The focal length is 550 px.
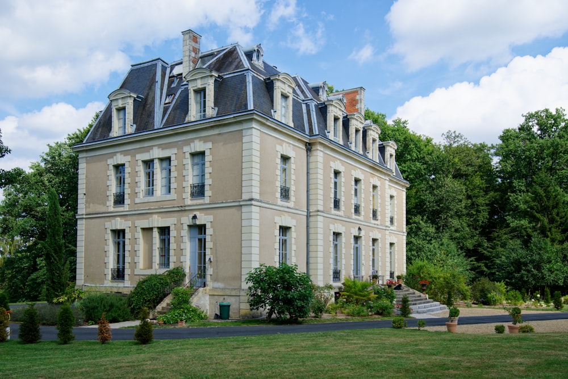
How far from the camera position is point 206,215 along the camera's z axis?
20.9m

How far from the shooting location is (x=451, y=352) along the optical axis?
1089 centimetres

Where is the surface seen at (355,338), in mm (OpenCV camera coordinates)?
(1715, 3566, 13156)

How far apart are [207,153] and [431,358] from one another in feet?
43.2

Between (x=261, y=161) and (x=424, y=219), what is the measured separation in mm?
22284

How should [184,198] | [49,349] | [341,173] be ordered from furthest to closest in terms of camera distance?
[341,173], [184,198], [49,349]

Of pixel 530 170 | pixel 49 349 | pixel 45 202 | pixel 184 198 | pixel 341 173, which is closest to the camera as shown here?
pixel 49 349

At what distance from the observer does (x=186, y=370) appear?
29.7 feet

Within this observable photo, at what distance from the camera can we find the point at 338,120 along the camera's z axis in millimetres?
26234

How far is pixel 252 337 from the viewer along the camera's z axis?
45.1ft

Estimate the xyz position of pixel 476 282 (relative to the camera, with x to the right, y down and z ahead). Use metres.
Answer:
(11.09, 5.33, 31.70)

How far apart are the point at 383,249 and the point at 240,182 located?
12.8 m

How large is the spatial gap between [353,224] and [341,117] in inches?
203

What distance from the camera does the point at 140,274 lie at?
22500mm

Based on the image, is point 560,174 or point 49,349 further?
point 560,174

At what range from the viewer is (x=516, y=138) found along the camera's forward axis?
42719mm

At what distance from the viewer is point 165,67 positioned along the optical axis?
25.4 metres

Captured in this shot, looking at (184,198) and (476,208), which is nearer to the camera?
(184,198)

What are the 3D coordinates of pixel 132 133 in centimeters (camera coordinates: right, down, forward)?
(-645, -239, 2339)

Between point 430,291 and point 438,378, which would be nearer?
point 438,378

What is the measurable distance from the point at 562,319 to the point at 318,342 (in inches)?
482

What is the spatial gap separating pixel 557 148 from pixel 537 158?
5.20 feet

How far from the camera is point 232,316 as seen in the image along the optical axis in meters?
19.8
